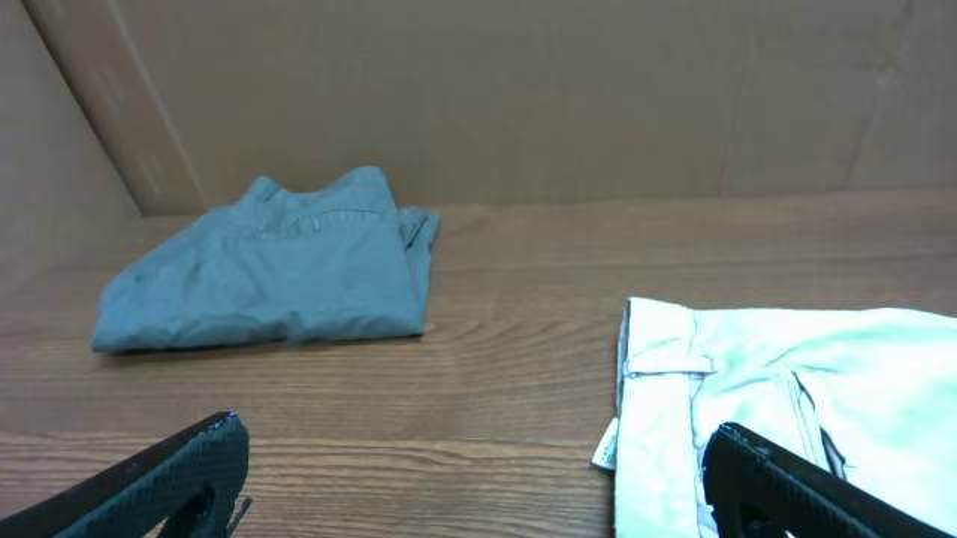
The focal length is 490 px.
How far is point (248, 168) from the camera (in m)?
0.611
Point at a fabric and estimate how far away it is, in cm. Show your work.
Position in the image: (296, 268)
Edges: (133, 265), (429, 249)
Size in the image = √((429 - 133)² + (265 - 249)²) = 296 px
Actual size ≈ 27.6 cm
Distance from the camera = focal length · actual size / size in the image = 490 · 27.6 / 296 = 45.7 cm
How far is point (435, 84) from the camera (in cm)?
53.5
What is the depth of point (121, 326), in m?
0.374
